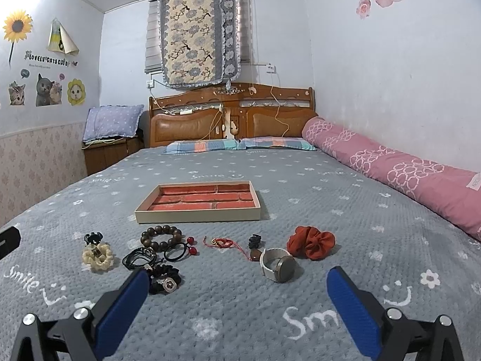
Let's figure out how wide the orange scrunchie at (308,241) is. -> 0.057m
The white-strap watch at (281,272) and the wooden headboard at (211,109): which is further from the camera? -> the wooden headboard
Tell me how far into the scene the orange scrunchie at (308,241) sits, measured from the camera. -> 0.372m
